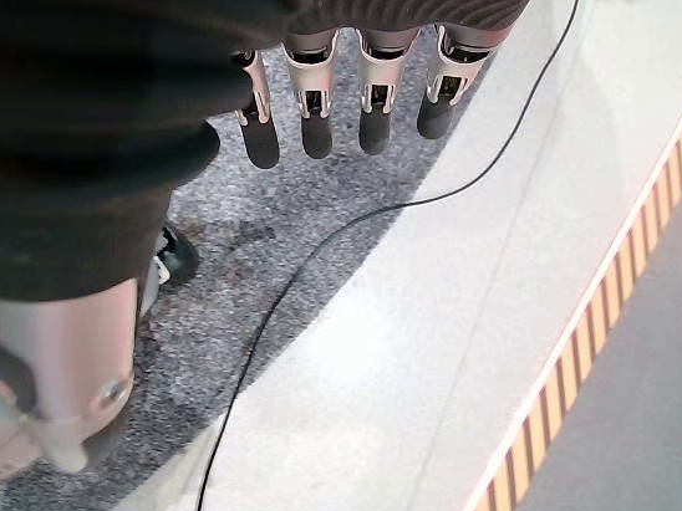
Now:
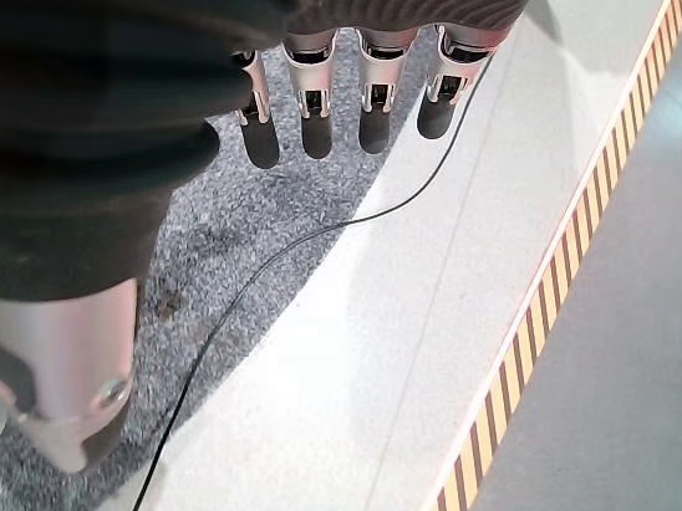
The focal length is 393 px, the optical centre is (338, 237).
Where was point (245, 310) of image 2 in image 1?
[306, 283]
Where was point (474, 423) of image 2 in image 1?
[528, 416]
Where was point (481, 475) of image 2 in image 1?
[532, 470]
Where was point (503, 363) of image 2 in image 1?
[560, 358]
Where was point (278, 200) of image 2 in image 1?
[340, 179]
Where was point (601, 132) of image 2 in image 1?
[676, 123]
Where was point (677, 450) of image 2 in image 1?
out of view
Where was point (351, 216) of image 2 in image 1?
[410, 198]
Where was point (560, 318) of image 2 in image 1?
[623, 317]
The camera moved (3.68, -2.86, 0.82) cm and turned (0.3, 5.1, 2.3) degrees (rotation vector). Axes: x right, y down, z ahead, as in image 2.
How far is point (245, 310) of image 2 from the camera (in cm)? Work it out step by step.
Same point in image 1: (306, 283)
Lens distortion: small
Corrected for the turn = (306, 283) rotated by (-0.3, -5.1, -2.3) degrees = (272, 288)
Parallax in x = 272 - 245 = 27 px
Pixels from centre = 272 - 338 = -66 px
Depth = (focal length · move right - pixels from centre · move ahead) / parallax = (393 · 3.68 - (-66) · 0.82) / 27 = (1446.24 - (-54.12)) / 27 = 1500.36 / 27 = 55.6 cm
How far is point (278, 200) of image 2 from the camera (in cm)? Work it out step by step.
Same point in image 1: (340, 179)
Lens distortion: small
Corrected for the turn = (340, 179) rotated by (-0.3, -5.1, -2.3) degrees = (303, 182)
Parallax in x = 303 - 278 = 25 px
Pixels from centre = 303 - 338 = -35 px
Depth = (focal length · move right - pixels from centre · move ahead) / parallax = (393 · 3.68 - (-35) · 0.82) / 25 = (1446.24 - (-28.7)) / 25 = 1474.94 / 25 = 59.0 cm
